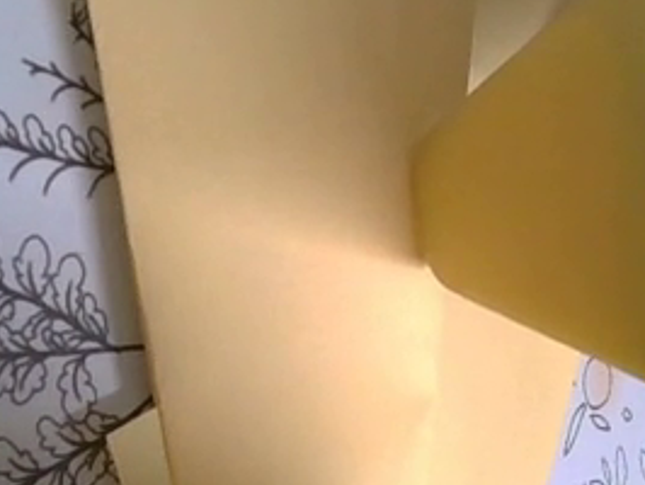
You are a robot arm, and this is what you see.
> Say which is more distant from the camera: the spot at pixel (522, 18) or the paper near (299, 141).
The spot at pixel (522, 18)
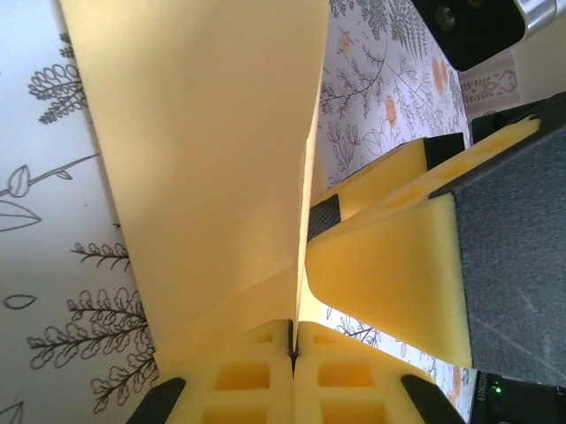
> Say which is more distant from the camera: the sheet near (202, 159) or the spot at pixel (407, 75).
The spot at pixel (407, 75)
